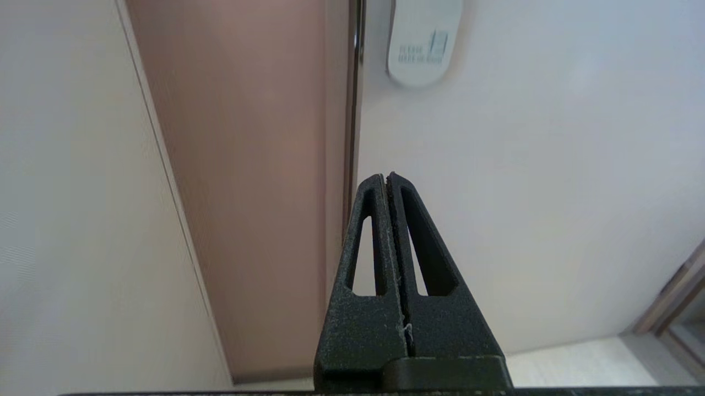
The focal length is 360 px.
- camera range to point (50,322) (m): 0.256
- foreground pick, point (58,208) vs point (605,214): point (58,208)
- larger camera distance point (467,265) or point (561,145): point (467,265)
- point (605,214) / point (467,265) distance (m): 0.320
- point (691,132) camera distance (m): 0.677
- viewer distance to point (274,145) (m): 0.608
